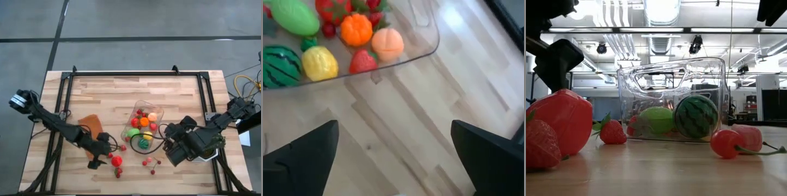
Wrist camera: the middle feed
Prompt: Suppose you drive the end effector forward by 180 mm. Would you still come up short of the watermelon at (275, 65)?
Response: Nope

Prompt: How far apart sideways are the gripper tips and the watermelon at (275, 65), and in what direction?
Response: 144 mm to the left

